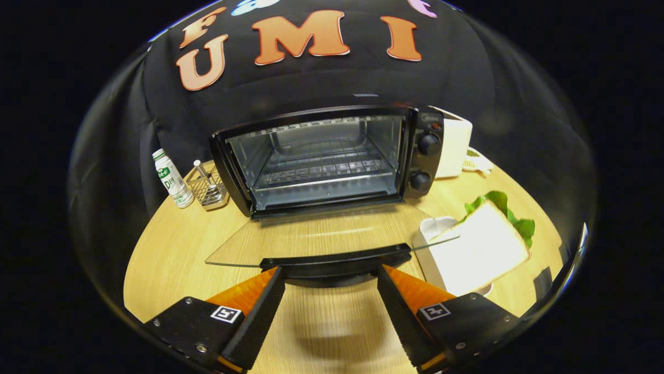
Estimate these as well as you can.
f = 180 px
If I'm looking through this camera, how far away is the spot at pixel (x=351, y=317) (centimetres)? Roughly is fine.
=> 16 cm
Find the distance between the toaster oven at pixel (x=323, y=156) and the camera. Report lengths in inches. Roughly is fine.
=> 16 in
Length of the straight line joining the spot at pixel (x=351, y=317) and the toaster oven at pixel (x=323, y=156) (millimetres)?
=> 363 mm
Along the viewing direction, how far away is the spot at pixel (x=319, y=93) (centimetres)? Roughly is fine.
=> 59 cm
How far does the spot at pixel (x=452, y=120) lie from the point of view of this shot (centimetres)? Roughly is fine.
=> 29 cm
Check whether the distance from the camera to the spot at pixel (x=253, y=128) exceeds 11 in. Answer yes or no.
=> No
